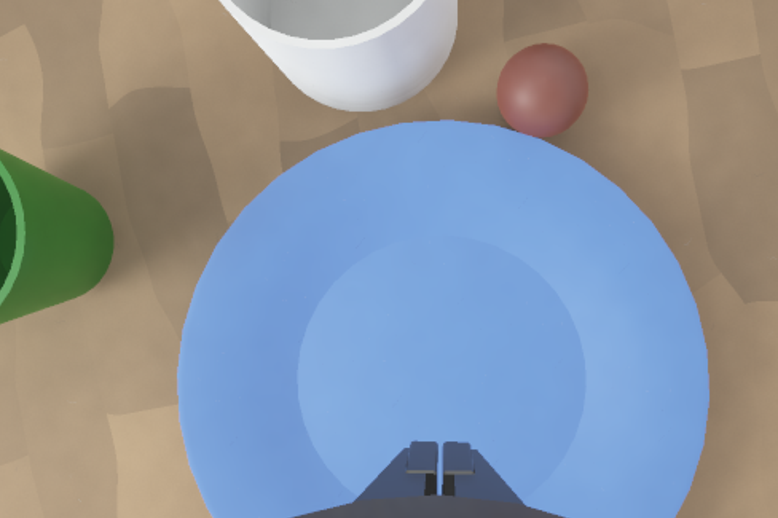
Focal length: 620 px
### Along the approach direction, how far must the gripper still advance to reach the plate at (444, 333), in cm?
Around 13.3 cm

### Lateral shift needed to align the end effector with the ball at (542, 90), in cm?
Right: 4.1 cm

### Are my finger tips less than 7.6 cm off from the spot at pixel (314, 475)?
No

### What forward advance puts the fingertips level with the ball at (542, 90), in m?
Around 0.095 m

